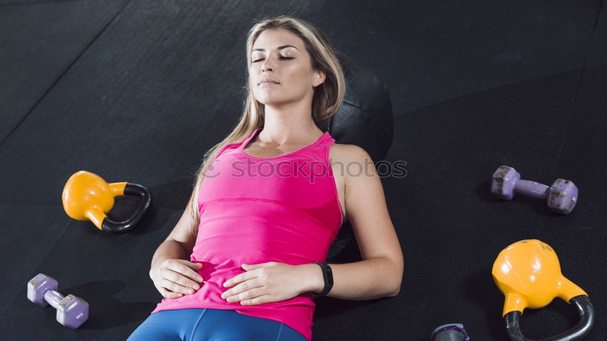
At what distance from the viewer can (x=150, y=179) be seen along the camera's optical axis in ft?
8.41

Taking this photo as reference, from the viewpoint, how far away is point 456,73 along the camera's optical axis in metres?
2.70

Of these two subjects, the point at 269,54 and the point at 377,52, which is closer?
the point at 269,54

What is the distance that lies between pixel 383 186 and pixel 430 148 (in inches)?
10.7

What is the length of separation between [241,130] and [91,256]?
0.81m

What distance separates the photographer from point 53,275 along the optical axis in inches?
87.6

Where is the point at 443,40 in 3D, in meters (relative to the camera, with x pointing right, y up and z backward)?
(0.70, 0.65, -2.90)

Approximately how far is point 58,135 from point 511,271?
231 cm

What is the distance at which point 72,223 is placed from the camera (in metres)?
2.44

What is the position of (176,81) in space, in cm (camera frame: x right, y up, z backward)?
(-69, 48, -312)

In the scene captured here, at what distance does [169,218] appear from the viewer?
7.75ft

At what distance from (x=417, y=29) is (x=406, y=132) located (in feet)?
2.60

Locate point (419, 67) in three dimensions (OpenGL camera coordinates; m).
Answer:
(0.56, 0.50, -2.79)

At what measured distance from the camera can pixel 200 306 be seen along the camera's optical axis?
61.3 inches

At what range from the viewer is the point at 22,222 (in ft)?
8.23

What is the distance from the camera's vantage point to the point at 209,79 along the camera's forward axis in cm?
307

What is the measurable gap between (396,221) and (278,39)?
0.78 metres

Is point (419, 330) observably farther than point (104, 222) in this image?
No

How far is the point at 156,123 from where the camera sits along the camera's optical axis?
2.87m

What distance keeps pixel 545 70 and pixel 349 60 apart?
1024 mm

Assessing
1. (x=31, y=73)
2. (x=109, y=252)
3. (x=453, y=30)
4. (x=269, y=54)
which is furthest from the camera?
(x=31, y=73)

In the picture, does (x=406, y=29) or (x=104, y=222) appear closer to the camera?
(x=104, y=222)

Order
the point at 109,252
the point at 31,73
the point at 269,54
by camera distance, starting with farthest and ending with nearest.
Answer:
the point at 31,73 → the point at 109,252 → the point at 269,54
